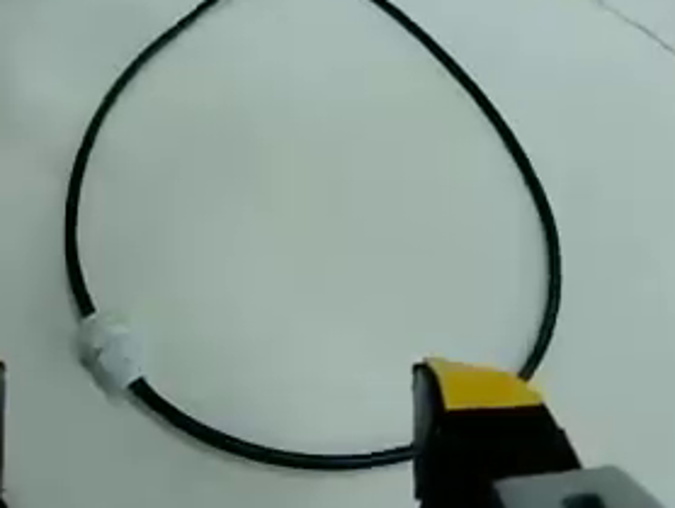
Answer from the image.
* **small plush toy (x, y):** Not in frame
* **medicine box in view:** No
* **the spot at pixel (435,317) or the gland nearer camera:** The gland
